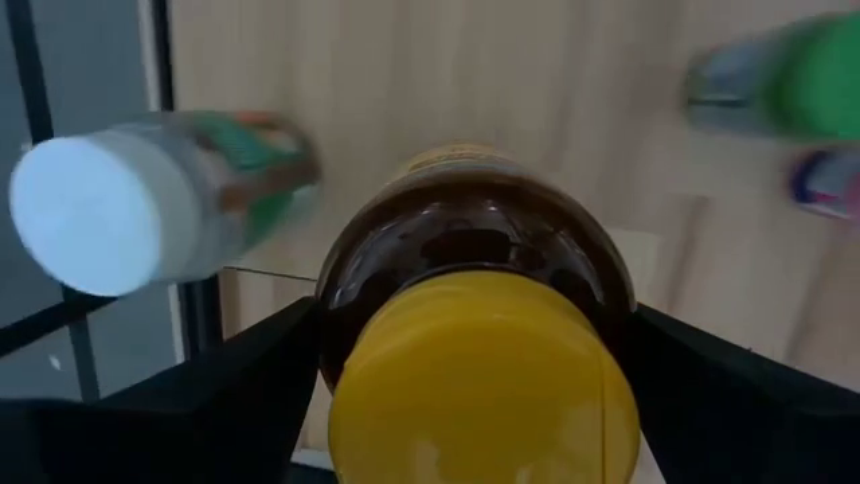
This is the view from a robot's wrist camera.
the white cap @ (102,196) forward offset from the fingertips along the gripper's axis - 1.6 cm
tip-to-small white bottle @ (148,199) offset - 9.2 cm left / 2.5 cm up / 2.5 cm forward
Cam-frame TCP up/down to face the white cap @ (102,196) - up
the white cap @ (102,196) offset from gripper (L/R) - 9.9 cm left
